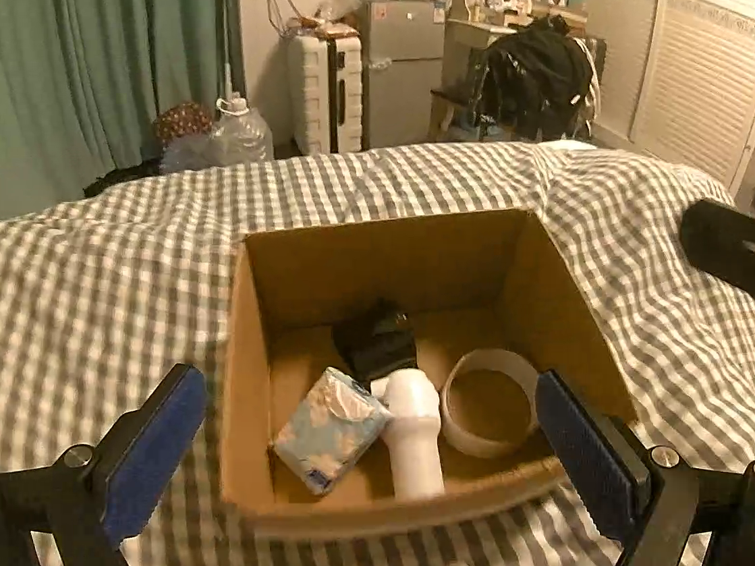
Let me know whether the black container at pixel [376, 341] exceeds 97 millimetres in width.
Options: Yes | No
No

Which is further into the scene, the pale blue tissue pack at pixel [329, 429] or the black container at pixel [376, 341]?
Options: the pale blue tissue pack | the black container
the black container

Camera distance of the checked bedspread at pixel [48, 297]?
Options: 265 millimetres | 508 millimetres | 975 millimetres | 1871 millimetres
265 millimetres

How far does the white bottle at pixel [417, 434] lie from the point of view of this shot?
Options: 428 millimetres | 254 millimetres
254 millimetres

